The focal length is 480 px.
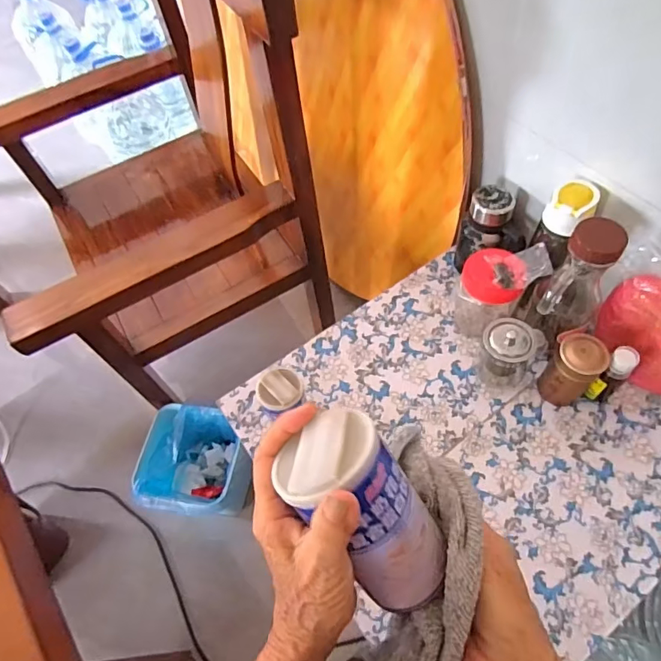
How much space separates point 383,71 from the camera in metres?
0.850

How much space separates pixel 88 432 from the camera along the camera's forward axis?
142.1cm

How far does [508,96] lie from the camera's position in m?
0.717

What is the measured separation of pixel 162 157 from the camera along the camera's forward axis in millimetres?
1374

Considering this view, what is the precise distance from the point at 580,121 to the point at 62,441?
1.473m

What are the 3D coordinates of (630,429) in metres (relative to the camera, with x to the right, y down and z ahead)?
(0.451, 0.149, 0.710)

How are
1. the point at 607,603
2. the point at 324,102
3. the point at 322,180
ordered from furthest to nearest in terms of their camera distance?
the point at 322,180
the point at 324,102
the point at 607,603

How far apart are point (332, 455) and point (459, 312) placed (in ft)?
1.948

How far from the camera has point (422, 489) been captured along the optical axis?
332 millimetres

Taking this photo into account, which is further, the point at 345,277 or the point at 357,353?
the point at 345,277

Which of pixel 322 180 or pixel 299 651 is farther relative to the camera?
pixel 322 180

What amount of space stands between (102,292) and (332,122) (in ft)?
1.985

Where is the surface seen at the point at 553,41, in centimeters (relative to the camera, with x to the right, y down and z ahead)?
(28.9, -37.4, 61.8)

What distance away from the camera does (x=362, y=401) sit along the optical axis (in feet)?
2.560

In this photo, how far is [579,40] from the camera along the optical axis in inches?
23.21

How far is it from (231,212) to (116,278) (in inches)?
9.65

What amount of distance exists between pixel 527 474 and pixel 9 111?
1.369 m

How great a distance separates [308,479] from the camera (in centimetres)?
25.9

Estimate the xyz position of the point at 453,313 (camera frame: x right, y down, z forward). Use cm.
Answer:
(21.8, -3.0, 84.5)

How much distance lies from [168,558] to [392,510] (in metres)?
1.105

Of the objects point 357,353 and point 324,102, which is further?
point 324,102

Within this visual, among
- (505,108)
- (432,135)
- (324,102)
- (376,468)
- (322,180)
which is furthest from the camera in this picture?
(322,180)

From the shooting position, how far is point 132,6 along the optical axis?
5.870 ft
